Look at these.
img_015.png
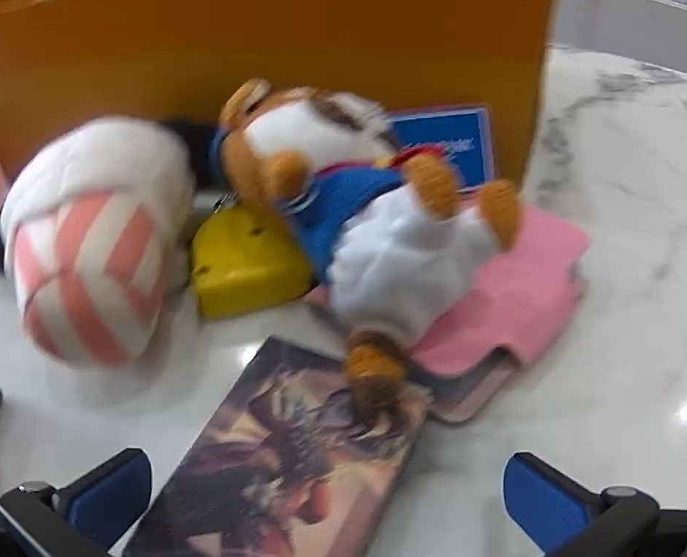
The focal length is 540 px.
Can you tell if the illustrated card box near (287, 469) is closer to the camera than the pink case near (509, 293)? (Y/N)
Y
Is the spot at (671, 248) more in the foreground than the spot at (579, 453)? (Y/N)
N
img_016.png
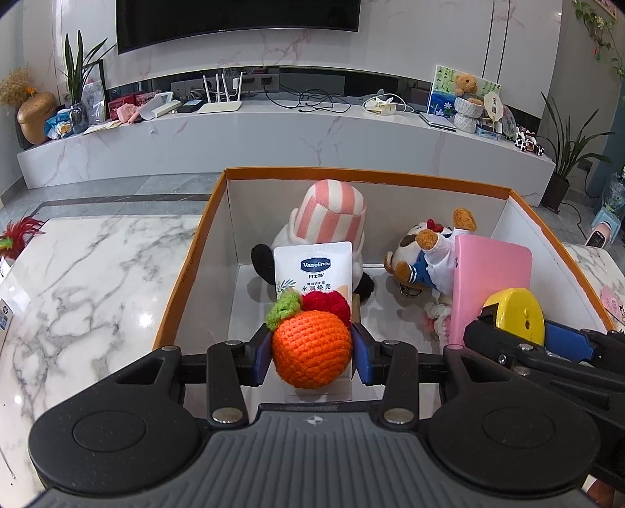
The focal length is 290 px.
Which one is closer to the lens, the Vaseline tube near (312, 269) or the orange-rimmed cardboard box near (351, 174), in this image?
The Vaseline tube
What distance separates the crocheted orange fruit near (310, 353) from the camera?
11.4 cm
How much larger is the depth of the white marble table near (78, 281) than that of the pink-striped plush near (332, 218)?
5.7 cm
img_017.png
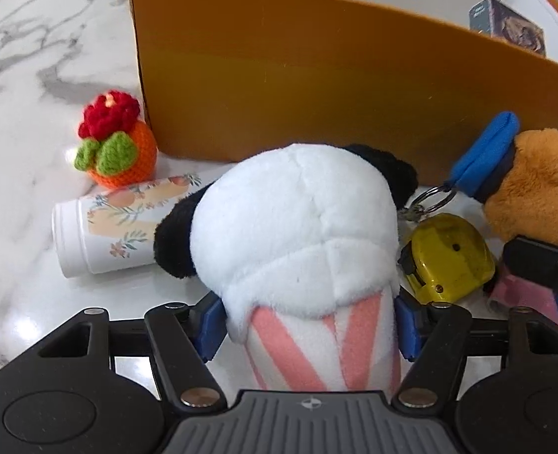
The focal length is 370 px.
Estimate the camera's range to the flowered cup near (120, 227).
15.0 cm
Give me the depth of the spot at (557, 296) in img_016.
18.3 cm
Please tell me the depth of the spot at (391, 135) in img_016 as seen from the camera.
113.4 cm
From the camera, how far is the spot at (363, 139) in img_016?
115.0 cm
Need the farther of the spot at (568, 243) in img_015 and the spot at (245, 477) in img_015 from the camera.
The spot at (568, 243) in img_015
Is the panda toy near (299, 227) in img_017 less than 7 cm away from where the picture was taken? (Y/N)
N
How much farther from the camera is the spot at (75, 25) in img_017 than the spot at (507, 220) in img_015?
10.9 cm
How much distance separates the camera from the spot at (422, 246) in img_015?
14.6 cm
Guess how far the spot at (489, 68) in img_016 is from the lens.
101.0 cm
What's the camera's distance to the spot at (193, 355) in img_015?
20.3 cm
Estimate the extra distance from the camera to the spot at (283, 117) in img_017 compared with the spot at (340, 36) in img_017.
4.4 cm
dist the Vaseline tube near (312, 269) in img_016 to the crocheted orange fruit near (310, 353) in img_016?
8.2 cm
